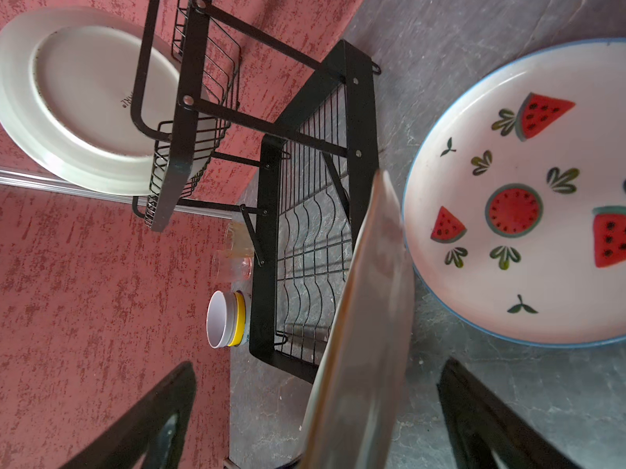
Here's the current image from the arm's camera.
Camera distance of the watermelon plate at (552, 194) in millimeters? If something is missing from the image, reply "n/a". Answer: approximately 192 millimeters
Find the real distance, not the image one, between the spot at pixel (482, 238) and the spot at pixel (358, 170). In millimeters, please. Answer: approximately 143 millimeters
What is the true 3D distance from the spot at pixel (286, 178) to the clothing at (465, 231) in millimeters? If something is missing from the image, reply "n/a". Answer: n/a
